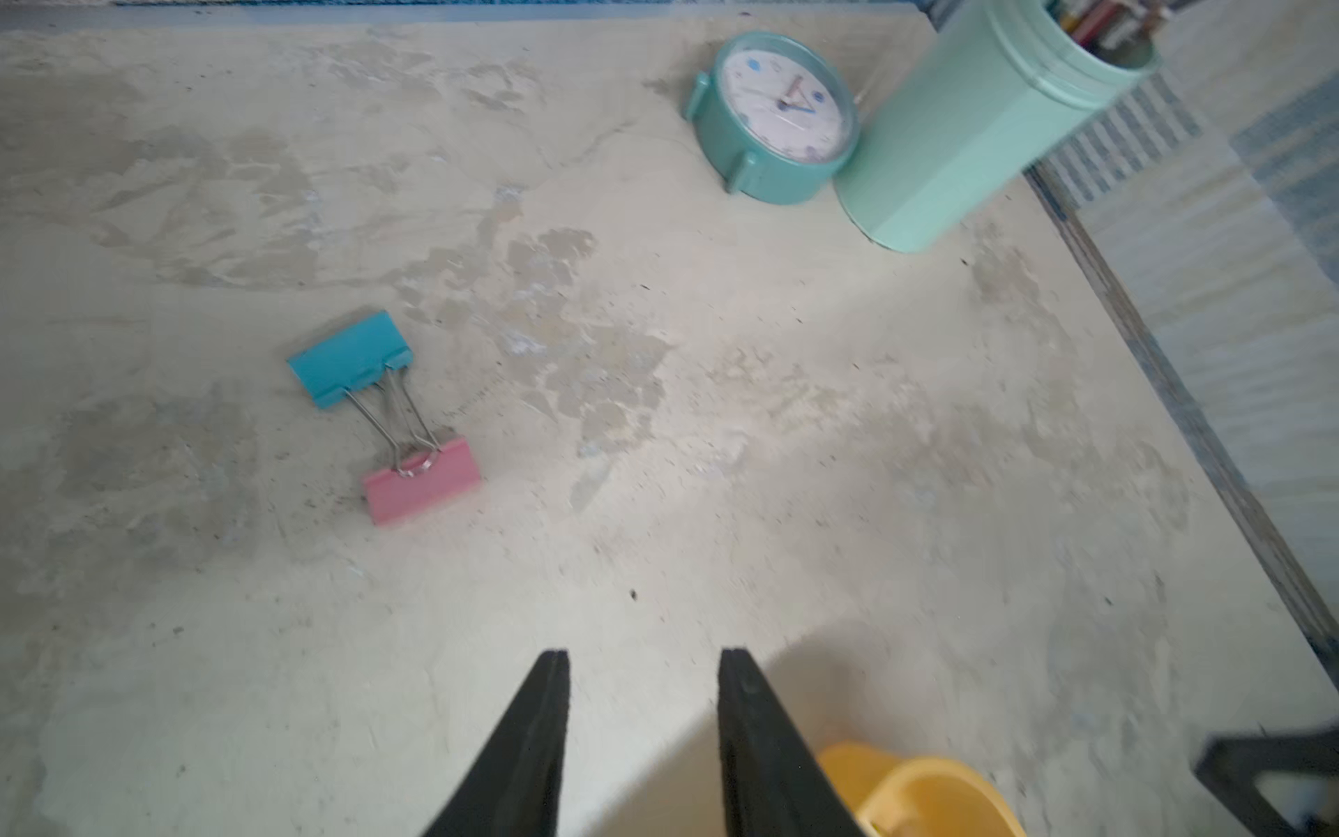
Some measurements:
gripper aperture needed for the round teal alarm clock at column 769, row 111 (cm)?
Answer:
That'd be about 11.2 cm.
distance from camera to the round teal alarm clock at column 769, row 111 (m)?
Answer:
Roughly 0.348 m from the viewpoint.
